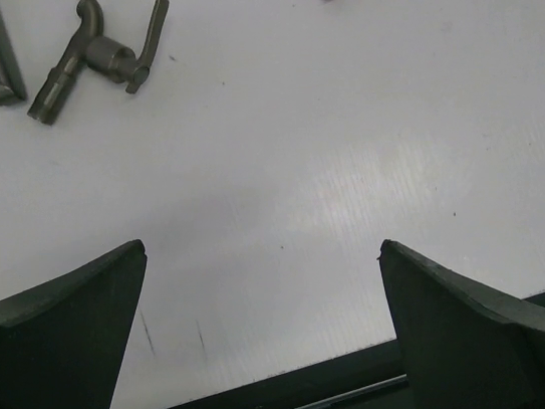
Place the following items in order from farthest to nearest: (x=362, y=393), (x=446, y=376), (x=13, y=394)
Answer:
(x=362, y=393) → (x=446, y=376) → (x=13, y=394)

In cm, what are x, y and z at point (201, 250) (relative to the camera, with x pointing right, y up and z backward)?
(-5.8, -3.7, -31.8)

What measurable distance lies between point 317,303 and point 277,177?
0.11 m

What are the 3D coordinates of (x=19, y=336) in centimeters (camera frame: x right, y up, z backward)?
(-4.8, -2.5, -7.3)

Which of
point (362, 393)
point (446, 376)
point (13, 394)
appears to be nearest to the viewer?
point (13, 394)

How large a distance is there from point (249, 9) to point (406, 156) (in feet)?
0.57

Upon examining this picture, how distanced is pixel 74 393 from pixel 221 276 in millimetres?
224

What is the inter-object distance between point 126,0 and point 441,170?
0.29 meters

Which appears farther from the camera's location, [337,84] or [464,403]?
[337,84]

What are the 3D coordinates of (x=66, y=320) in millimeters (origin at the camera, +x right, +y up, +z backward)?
(-48, -27, -90)

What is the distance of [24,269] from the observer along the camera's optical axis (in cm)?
31.8

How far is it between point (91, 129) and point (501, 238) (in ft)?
1.13

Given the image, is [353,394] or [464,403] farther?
[353,394]

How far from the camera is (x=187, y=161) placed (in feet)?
1.04

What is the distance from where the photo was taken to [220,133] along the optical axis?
1.045ft

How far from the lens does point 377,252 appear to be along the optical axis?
0.32 metres

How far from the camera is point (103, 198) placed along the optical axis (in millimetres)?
318

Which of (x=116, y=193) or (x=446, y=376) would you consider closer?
(x=446, y=376)

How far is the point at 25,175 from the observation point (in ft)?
1.04

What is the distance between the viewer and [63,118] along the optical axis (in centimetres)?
31.8

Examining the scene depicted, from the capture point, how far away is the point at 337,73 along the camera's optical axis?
31.9cm

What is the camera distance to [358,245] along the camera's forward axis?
1.041 ft

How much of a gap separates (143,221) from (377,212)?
0.623 ft
